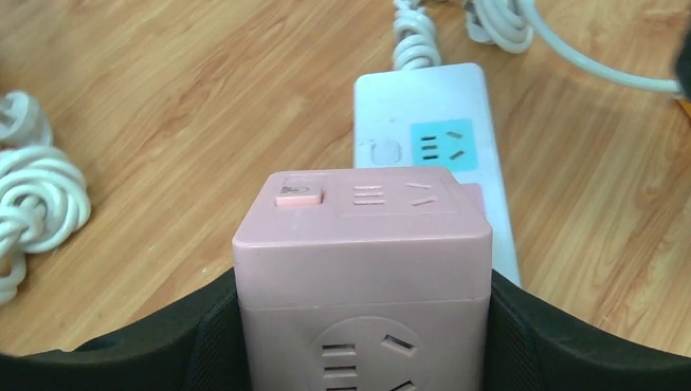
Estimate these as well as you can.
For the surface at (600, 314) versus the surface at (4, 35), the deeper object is the surface at (4, 35).
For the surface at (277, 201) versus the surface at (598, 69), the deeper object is the surface at (598, 69).
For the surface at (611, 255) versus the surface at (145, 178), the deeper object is the surface at (145, 178).
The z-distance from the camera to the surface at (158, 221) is 0.295 metres.
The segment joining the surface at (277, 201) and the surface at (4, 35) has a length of 0.449 metres.
